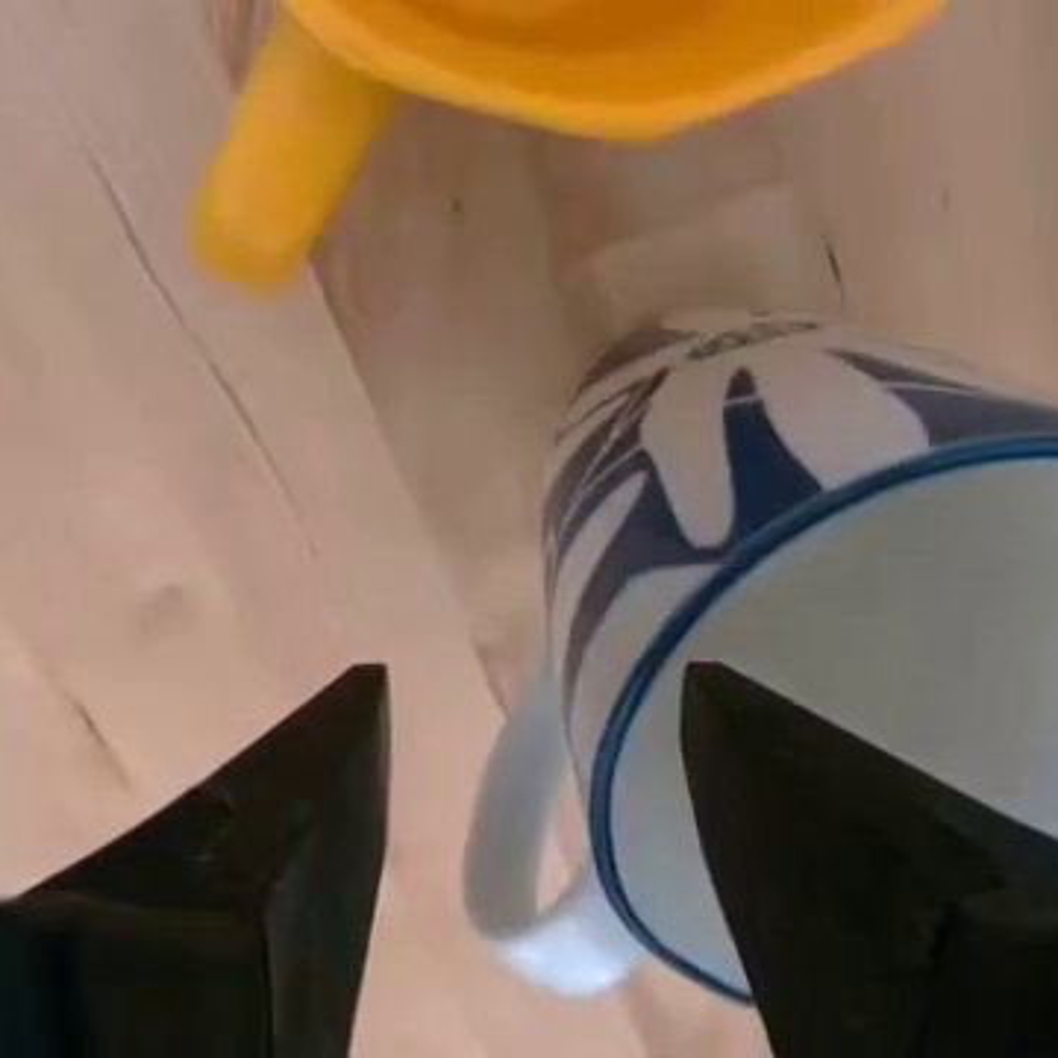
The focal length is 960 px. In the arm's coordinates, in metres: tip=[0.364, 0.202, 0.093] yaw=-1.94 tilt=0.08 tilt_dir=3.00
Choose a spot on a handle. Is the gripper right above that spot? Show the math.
Handle: at (310, 107)
Where the gripper would land: (542, 648)
Gap right in the picture ≈ -0.026 m
Gap up in the picture ≈ 0.061 m
Picture right, in the arm's axes = (cos(yaw), sin(yaw)) = (cos(-1.94), sin(-1.94)) = (-0.361, -0.933)
Picture up, in the arm's axes = (-sin(yaw), cos(yaw)) = (0.933, -0.361)
Move = gap right × picture right + gap up × picture up = -0.026 × (-0.361, -0.933) + 0.061 × (0.933, -0.361) = (0.066, 0.002) m
Target = tip + move = (0.364, 0.202) + (0.066, 0.002) = (0.430, 0.204) m
Distance to move = √(0.066² + 0.002²) = 0.066 m
Lined up (within 0.02 m)? 0.066 ≥ 0.02, so no
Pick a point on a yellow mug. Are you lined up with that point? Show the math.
Yellow mug: at (592, 69)
Where the gripper would land: (542, 648)
Gap right in the picture ≈ 0.003 m
Gap up in the picture ≈ 0.064 m
Picture right, in the arm's axes = (cos(yaw), sin(yaw)) = (cos(-1.94), sin(-1.94)) = (-0.361, -0.933)
Picture up, in the arm's axes = (-sin(yaw), cos(yaw)) = (0.933, -0.361)
Move = gap right × picture right + gap up × picture up = 0.003 × (-0.361, -0.933) + 0.064 × (0.933, -0.361) = (0.059, -0.026) m
Target = tip + move = (0.364, 0.202) + (0.059, -0.026) = (0.423, 0.176) m
Distance to move = √(0.059² + (-0.026)²) = 0.064 m
Lined up (within 0.02 m)? 0.064 ≥ 0.02, so no
